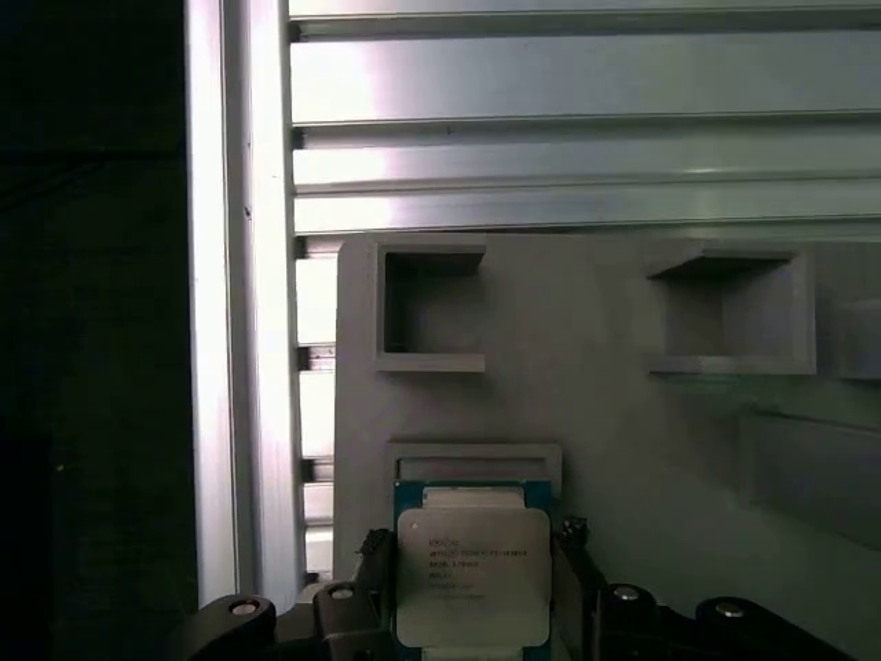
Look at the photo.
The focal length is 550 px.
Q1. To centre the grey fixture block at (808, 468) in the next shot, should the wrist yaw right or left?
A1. Right.

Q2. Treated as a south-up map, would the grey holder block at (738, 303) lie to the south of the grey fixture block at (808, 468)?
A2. Yes.

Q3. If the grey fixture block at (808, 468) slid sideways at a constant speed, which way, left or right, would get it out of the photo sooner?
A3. Right.

